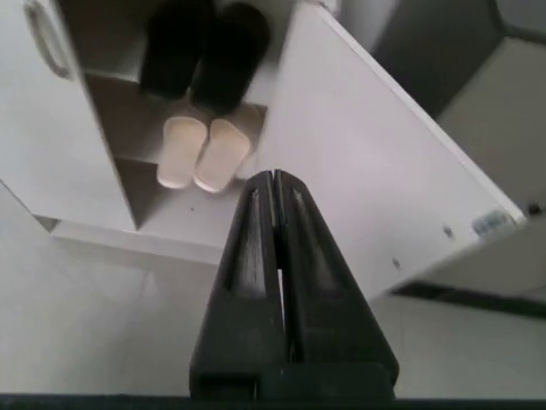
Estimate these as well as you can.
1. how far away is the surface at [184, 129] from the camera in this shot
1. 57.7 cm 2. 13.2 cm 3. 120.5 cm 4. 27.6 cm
1
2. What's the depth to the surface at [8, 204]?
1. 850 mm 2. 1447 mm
1
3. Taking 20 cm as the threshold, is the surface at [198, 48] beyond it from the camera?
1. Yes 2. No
1
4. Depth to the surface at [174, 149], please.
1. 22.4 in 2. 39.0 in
1
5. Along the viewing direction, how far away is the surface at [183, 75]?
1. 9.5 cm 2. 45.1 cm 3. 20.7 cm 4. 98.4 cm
2
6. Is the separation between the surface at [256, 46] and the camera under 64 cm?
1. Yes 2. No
1
